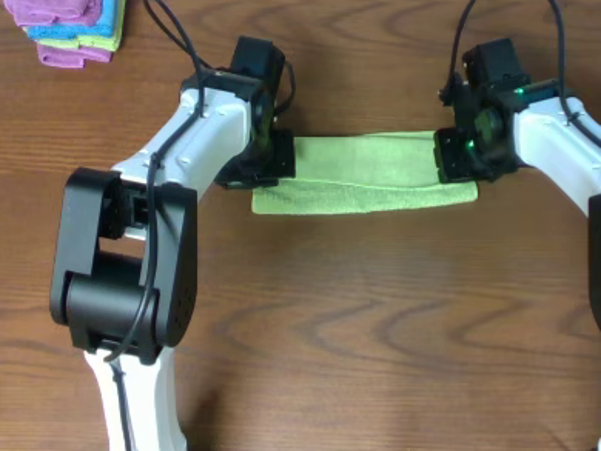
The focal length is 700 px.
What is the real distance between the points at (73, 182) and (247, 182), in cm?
36.1
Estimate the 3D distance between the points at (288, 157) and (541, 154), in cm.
33.4
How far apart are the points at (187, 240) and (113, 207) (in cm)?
6.9
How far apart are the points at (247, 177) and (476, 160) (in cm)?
27.9
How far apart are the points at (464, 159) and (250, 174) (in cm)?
26.0
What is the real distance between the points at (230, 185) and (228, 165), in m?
0.025
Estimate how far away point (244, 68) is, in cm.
76.3
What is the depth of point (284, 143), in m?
0.872
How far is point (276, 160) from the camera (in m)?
0.866
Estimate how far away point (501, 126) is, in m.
0.706
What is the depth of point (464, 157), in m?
0.854
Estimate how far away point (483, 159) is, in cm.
82.5
